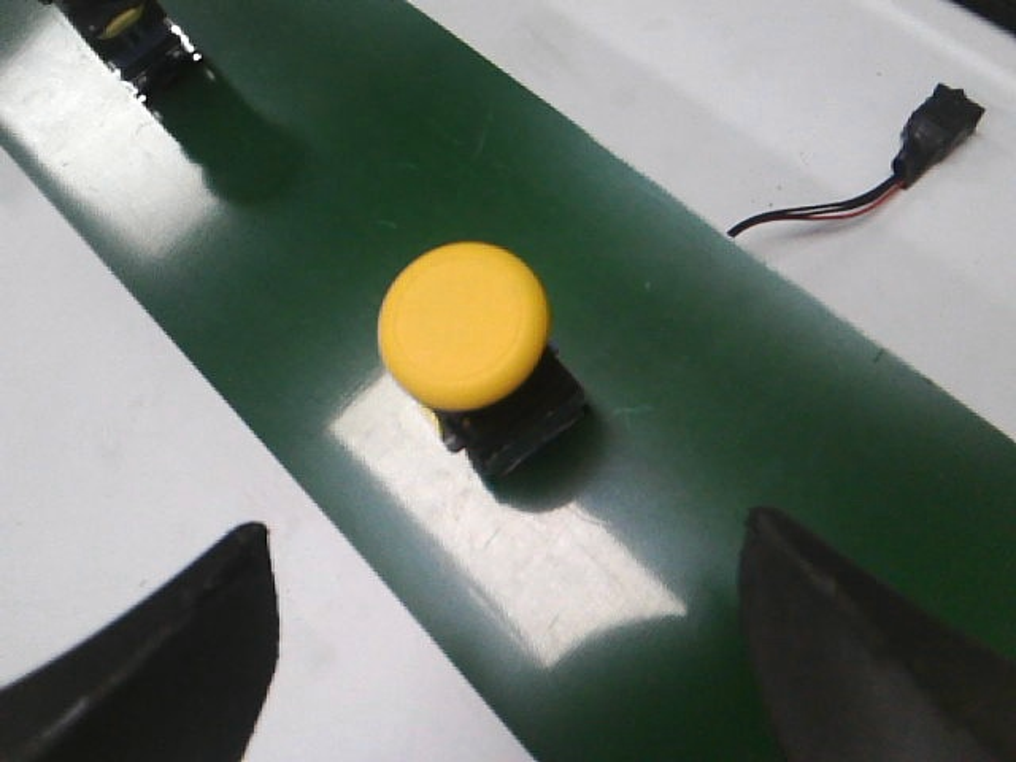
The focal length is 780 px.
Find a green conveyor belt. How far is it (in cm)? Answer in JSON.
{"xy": [351, 143], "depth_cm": 28.0}
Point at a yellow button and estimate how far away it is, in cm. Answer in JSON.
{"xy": [464, 324], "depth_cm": 17.2}
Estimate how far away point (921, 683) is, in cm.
7.1
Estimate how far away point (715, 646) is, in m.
0.205
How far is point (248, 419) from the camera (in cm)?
25.1
